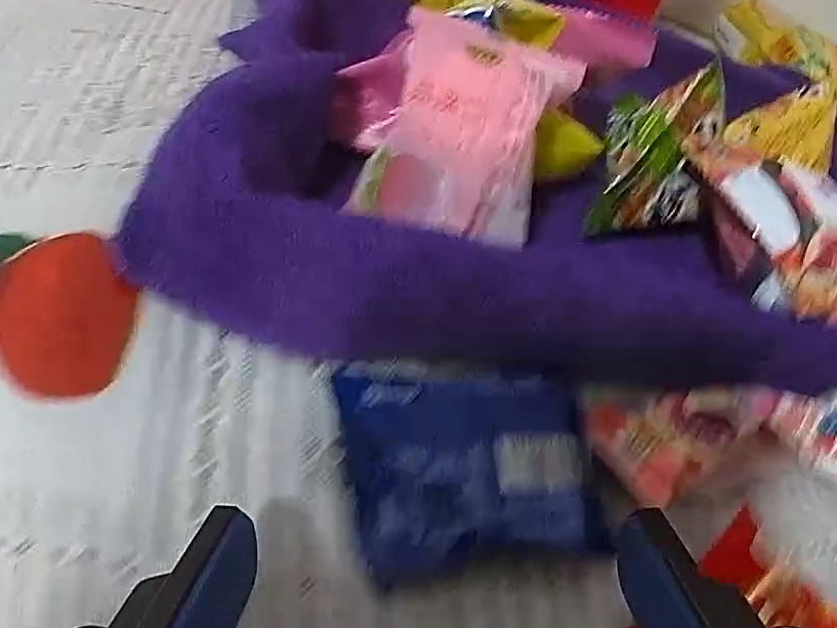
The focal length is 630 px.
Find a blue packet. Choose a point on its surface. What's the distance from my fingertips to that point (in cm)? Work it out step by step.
Where the fingertips would meet: pixel (434, 519), depth ≈ 13.1 cm
Blue packet: pixel (473, 473), depth ≈ 13.3 cm
Forward = object depth − fingertip depth = 13.3 − 13.1 = 0.2 cm
Right of the fingertips ≈ 0.8 cm
Down from the fingertips ≈ -0.9 cm
Total distance = √(forward² + right² + down²) = √(0.2² + 0.8² + (-0.9)²) = 1.2 cm
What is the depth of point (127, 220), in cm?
15.0
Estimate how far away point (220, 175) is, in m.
0.13
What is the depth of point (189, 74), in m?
0.21
